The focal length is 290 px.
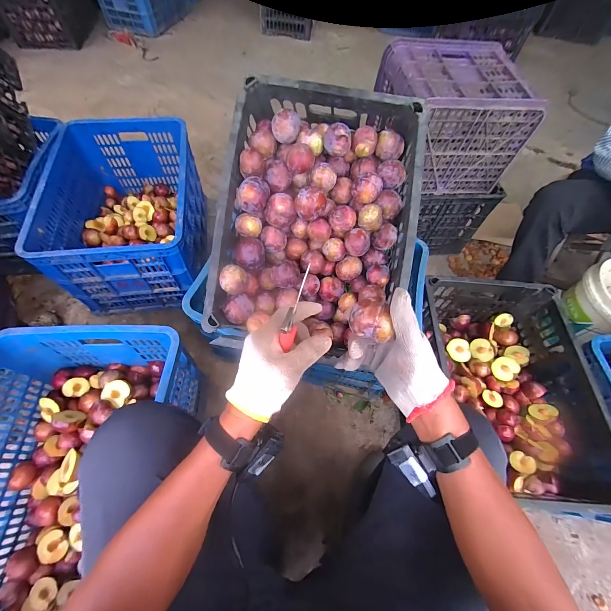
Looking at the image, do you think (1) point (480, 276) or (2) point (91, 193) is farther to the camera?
(1) point (480, 276)

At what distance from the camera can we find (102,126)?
94.3 cm

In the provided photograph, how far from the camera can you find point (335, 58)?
1.96 m

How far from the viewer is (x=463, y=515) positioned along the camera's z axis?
328 millimetres

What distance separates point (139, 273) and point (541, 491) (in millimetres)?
1067

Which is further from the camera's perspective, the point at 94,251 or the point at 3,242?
the point at 3,242

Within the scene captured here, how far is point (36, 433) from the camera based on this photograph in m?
0.65

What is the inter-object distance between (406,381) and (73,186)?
1084 millimetres

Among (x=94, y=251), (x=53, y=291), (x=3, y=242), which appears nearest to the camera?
(x=94, y=251)

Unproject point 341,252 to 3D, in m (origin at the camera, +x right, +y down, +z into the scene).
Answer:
(0.073, -0.108, 0.594)

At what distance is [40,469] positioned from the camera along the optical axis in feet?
2.04

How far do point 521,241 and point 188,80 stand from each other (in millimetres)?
1921

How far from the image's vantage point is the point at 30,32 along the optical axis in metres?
1.65

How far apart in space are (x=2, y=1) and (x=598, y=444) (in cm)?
306.0

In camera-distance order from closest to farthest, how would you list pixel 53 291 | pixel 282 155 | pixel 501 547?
pixel 501 547 < pixel 282 155 < pixel 53 291

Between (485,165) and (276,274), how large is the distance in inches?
27.71

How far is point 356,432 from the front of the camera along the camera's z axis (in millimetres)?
737

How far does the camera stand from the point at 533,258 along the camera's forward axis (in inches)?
31.30

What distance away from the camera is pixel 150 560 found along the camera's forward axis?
0.900ft

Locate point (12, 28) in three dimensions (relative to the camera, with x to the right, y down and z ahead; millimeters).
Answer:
(-1627, -1539, 1628)

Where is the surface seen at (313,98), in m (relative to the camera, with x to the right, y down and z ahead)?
(0.015, -0.393, 0.555)

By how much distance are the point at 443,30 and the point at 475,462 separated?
2.62 m

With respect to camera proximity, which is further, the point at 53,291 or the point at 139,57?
the point at 139,57
